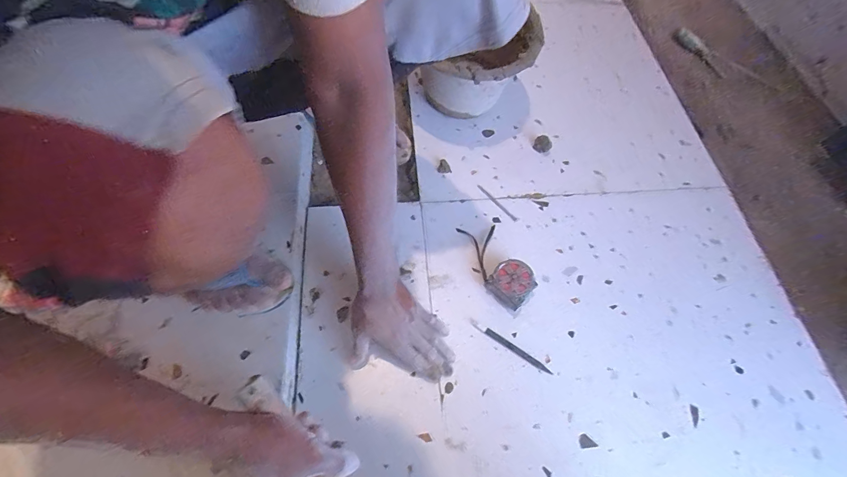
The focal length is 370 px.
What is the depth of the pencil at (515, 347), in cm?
56.6
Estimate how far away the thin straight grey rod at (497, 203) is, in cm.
68.6
